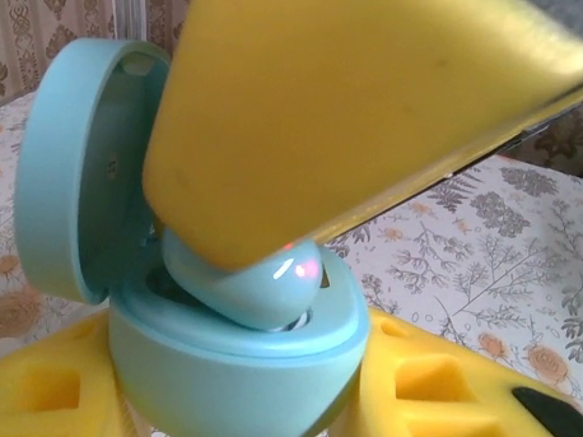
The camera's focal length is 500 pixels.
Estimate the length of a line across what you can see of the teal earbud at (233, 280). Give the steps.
True size ≈ 1.9 cm
Edges: (172, 276), (321, 288)
Size in the image = √((321 - 172)² + (288 - 276)²) = 149 px
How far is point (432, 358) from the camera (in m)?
0.068
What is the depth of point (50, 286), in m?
0.065
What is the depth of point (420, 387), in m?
0.069
